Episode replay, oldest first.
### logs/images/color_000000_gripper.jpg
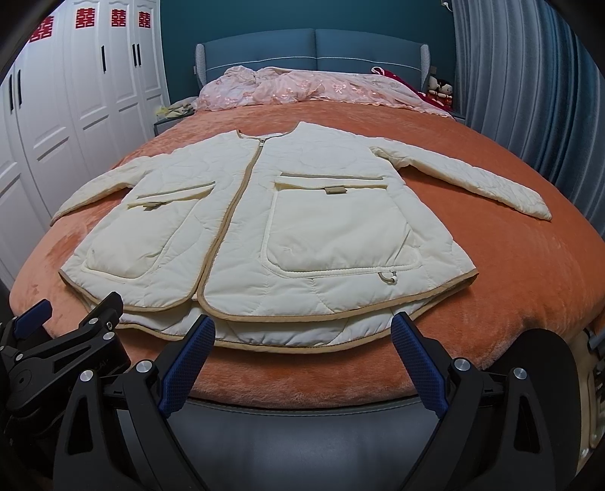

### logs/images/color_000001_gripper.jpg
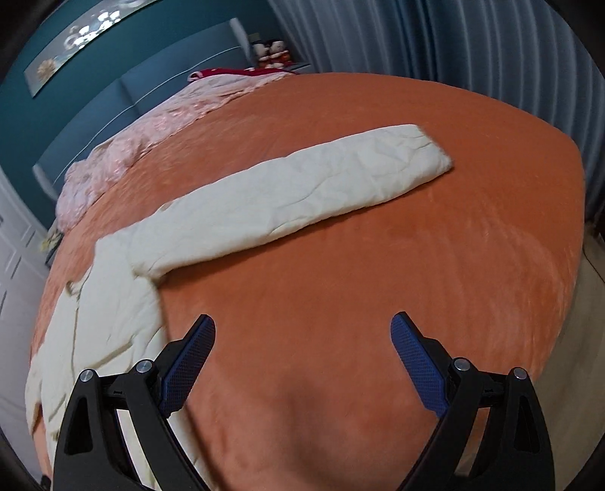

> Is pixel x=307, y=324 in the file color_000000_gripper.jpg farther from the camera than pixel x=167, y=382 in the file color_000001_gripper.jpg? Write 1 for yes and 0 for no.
1
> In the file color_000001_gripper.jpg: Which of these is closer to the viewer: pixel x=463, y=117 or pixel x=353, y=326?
pixel x=353, y=326
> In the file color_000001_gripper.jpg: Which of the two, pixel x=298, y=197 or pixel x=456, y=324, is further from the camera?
pixel x=298, y=197
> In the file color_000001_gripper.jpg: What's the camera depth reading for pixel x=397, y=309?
approx. 15.8 cm
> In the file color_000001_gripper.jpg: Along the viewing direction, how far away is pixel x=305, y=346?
approx. 16.3 cm
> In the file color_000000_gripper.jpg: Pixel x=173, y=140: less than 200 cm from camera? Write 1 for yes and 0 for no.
1
